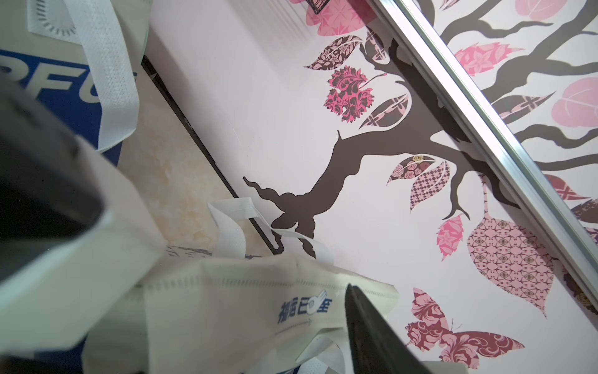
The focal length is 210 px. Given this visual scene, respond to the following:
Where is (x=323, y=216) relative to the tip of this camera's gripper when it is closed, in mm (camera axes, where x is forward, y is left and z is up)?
(350, -67, -22)

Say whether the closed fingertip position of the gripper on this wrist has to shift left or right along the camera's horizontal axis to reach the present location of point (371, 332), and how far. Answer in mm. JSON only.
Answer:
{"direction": "right", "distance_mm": 25}

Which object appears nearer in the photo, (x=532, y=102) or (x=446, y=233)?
(x=532, y=102)

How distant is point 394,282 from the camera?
42.2cm

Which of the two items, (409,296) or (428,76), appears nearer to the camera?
(428,76)

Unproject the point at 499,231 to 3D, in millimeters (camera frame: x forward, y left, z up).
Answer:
(331, -328, -76)

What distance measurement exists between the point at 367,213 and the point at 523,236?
0.225 metres

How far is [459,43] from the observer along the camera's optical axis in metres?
0.290

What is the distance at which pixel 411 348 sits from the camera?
0.442 m

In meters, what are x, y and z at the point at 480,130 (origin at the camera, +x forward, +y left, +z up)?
(0.279, -0.253, 0.061)

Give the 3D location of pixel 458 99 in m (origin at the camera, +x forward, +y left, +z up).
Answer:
(0.281, -0.224, 0.101)

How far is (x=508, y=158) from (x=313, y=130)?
0.286 m

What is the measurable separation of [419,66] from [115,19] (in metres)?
0.346

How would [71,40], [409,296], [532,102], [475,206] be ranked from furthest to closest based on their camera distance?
[409,296] → [475,206] → [532,102] → [71,40]

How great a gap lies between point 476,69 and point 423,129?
0.093 m

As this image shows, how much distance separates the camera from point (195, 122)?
50.4cm

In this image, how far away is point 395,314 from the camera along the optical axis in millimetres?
437

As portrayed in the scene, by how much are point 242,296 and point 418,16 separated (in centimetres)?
37.0

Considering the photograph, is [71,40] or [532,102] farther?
[532,102]

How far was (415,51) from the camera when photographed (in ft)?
0.936

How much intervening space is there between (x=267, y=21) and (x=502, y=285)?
588 millimetres

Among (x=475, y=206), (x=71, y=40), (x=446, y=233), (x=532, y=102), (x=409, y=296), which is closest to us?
(x=71, y=40)

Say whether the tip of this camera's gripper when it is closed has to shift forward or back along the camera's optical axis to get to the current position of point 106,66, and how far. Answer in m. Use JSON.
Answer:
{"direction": "forward", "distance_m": 0.043}

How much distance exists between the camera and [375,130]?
0.364 meters

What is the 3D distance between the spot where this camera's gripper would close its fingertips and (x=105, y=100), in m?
0.174

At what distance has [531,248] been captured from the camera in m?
0.320

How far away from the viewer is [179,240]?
13.06 inches
